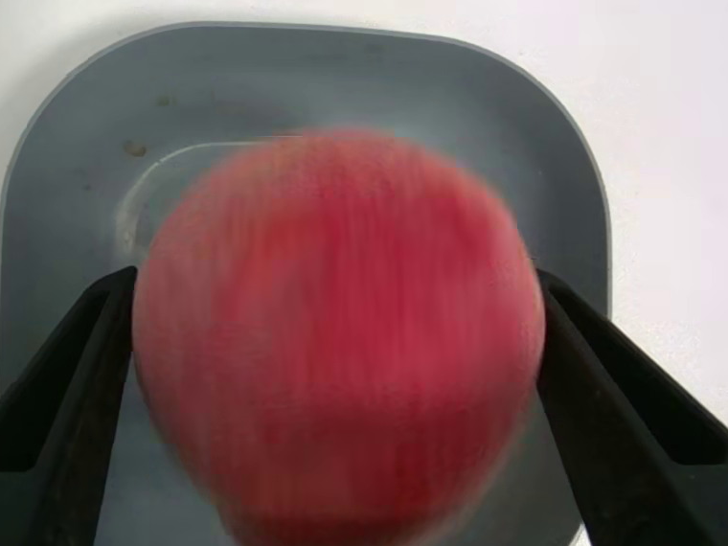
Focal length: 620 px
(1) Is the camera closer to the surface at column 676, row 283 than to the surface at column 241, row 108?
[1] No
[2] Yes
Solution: [1]
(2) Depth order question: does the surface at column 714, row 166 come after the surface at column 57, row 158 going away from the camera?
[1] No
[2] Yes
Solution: [2]
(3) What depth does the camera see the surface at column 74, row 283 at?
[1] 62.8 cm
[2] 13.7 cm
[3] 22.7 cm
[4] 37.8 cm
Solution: [2]
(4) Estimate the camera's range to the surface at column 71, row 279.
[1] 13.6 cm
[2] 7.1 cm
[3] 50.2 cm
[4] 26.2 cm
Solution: [1]
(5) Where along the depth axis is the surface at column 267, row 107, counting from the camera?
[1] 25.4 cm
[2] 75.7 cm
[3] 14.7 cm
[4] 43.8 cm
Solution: [3]
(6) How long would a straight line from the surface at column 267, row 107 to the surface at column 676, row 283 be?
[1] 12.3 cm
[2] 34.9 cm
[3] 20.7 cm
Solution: [1]
